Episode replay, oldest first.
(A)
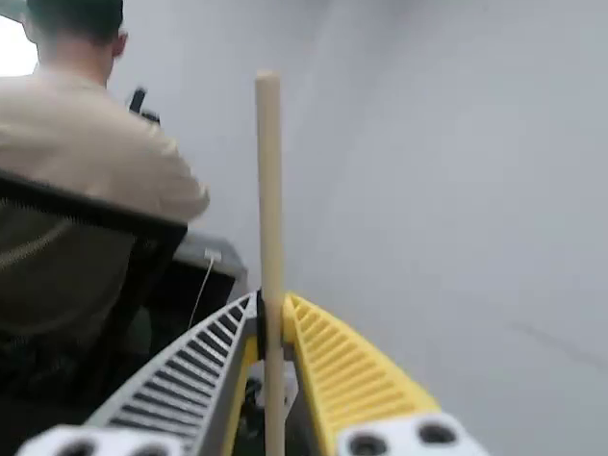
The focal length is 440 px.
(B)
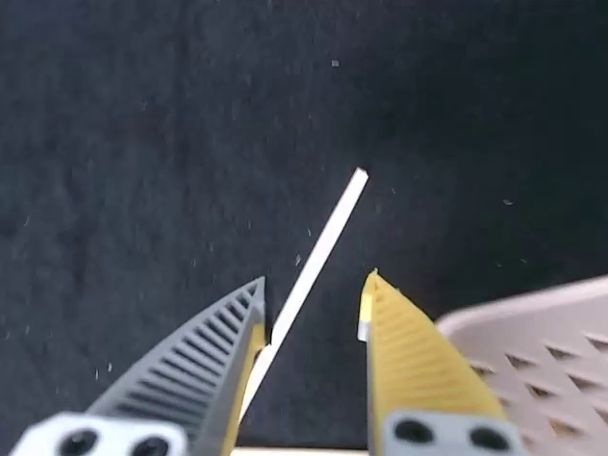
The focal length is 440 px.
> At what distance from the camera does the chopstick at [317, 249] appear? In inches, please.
7.3 inches.
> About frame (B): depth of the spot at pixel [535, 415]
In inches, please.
6.3 inches.
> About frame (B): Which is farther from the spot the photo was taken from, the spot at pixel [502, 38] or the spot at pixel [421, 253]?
The spot at pixel [421, 253].
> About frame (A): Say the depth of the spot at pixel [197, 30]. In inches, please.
55.5 inches.
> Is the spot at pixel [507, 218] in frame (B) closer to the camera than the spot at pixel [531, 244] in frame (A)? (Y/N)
Y.
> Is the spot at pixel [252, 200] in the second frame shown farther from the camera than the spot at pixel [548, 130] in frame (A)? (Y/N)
N.
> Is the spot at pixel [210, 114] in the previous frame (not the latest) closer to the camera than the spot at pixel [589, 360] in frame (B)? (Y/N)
N.
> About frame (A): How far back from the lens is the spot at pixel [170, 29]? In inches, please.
54.5 inches.
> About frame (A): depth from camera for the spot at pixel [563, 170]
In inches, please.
25.0 inches.
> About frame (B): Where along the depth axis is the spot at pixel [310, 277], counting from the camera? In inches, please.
7.5 inches.
